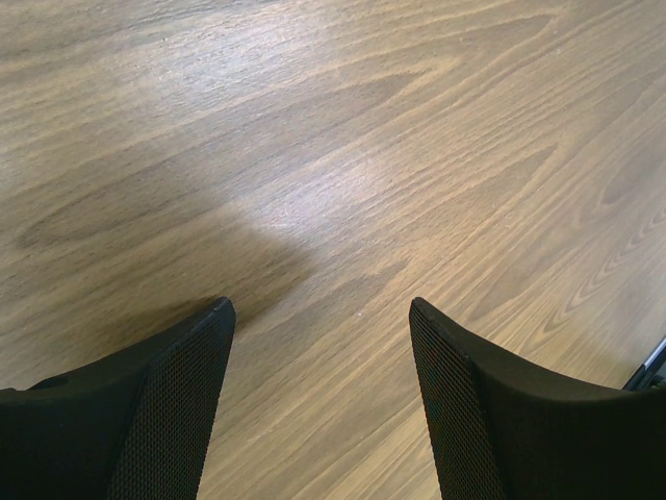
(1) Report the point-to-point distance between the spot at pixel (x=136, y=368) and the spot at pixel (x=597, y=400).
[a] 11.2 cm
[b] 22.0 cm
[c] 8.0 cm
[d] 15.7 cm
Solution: [c] 8.0 cm
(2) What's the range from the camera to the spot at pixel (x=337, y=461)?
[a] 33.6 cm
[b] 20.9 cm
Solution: [b] 20.9 cm
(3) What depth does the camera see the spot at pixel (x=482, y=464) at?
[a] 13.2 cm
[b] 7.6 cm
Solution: [b] 7.6 cm
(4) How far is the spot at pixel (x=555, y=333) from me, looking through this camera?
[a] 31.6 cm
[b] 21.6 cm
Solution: [a] 31.6 cm
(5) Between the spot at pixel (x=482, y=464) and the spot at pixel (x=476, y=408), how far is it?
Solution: 1.0 cm
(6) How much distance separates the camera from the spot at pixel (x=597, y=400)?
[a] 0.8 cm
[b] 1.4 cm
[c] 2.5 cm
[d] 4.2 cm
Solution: [d] 4.2 cm
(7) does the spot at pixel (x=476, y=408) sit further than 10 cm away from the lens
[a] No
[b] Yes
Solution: [a] No
